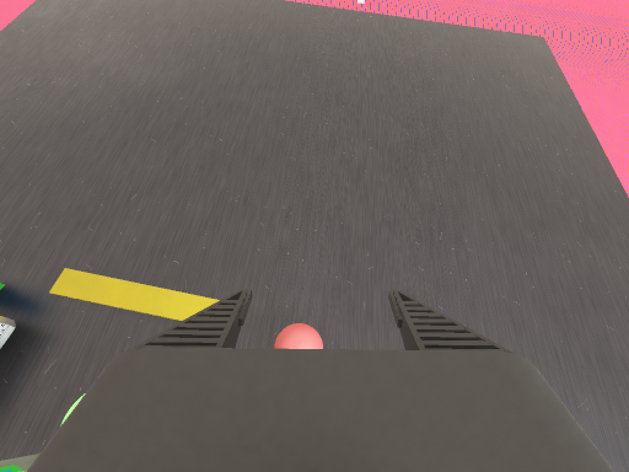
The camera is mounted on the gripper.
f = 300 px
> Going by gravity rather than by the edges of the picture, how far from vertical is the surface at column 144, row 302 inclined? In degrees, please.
90
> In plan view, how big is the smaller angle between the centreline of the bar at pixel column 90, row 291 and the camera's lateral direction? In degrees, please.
10
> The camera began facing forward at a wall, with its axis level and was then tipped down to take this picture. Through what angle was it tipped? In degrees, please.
60
